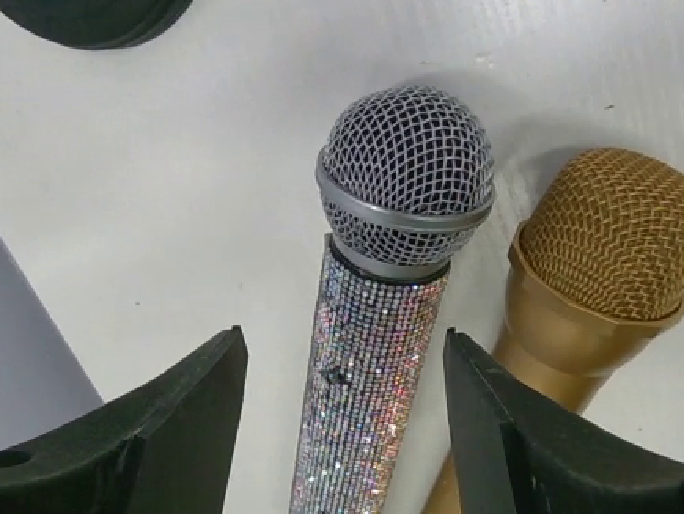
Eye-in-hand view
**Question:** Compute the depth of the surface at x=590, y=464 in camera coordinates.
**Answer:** Its depth is about 6.9cm.

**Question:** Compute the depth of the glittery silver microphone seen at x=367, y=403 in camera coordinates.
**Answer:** Its depth is about 20.2cm.

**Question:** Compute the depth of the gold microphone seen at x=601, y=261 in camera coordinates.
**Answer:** Its depth is about 14.9cm.

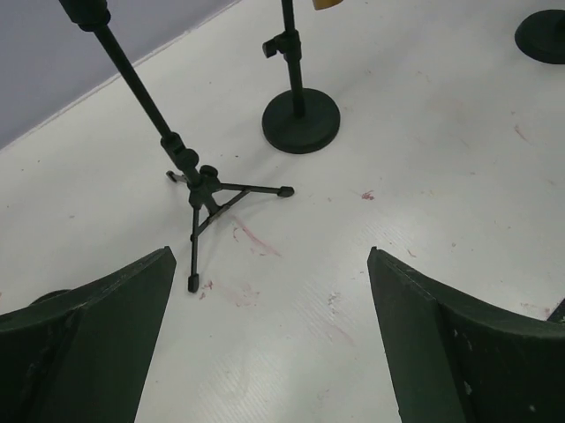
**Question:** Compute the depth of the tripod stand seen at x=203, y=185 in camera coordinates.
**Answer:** Its depth is about 38.2cm.

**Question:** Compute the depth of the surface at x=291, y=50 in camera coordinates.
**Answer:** Its depth is about 39.5cm.

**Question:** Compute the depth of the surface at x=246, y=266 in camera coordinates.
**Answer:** Its depth is about 42.6cm.

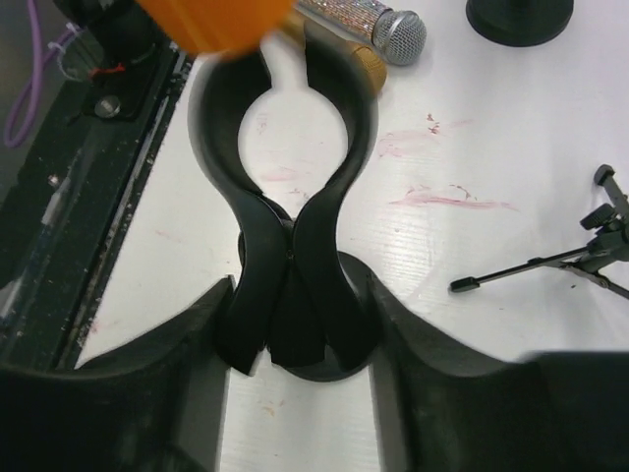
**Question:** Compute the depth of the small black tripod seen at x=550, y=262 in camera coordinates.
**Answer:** Its depth is about 28.0cm.

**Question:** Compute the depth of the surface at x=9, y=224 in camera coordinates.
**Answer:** Its depth is about 39.6cm.

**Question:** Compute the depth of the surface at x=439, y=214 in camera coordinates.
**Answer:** Its depth is about 35.4cm.

